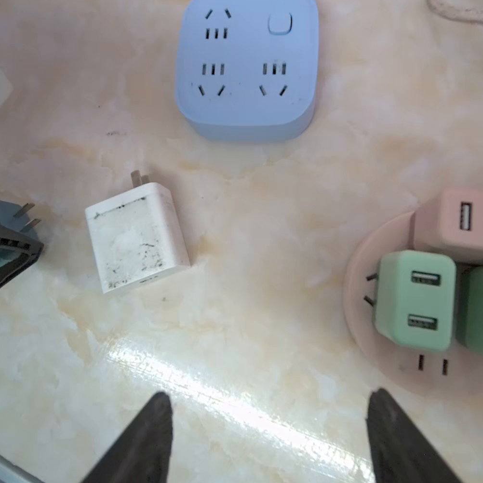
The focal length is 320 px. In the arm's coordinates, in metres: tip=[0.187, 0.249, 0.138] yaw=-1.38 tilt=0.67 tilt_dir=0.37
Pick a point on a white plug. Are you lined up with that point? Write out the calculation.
White plug: at (137, 234)
Going straight down, the gripper lands at: (294, 345)
Gap right in the picture ≈ -0.099 m
Gap up in the picture ≈ 0.066 m
Picture right, in the arm's axes = (cos(yaw), sin(yaw)) = (cos(-1.38), sin(-1.38)) = (0.190, -0.982)
Picture up, in the arm's axes = (-sin(yaw), cos(yaw)) = (0.982, 0.190)
Move = gap right × picture right + gap up × picture up = -0.099 × (0.190, -0.982) + 0.066 × (0.982, 0.190) = (0.046, 0.110) m
Target = tip + move = (0.187, 0.249) + (0.046, 0.110) = (0.233, 0.359) m
Distance to move = √(0.046² + 0.110²) = 0.119 m
Lined up (within 0.02 m)? 0.119 ≥ 0.02, so no
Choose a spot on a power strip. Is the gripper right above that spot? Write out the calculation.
Power strip: at (248, 60)
Going straight down, the gripper lands at: (294, 345)
Gap right in the picture ≈ -0.028 m
Gap up in the picture ≈ 0.177 m
Picture right, in the arm's axes = (cos(yaw), sin(yaw)) = (cos(-1.38), sin(-1.38)) = (0.190, -0.982)
Picture up, in the arm's axes = (-sin(yaw), cos(yaw)) = (0.982, 0.190)
Move = gap right × picture right + gap up × picture up = -0.028 × (0.190, -0.982) + 0.177 × (0.982, 0.190) = (0.168, 0.061) m
Target = tip + move = (0.187, 0.249) + (0.168, 0.061) = (0.355, 0.310) m
Distance to move = √(0.168² + 0.061²) = 0.179 m
Lined up (within 0.02 m)? 0.179 ≥ 0.02, so no
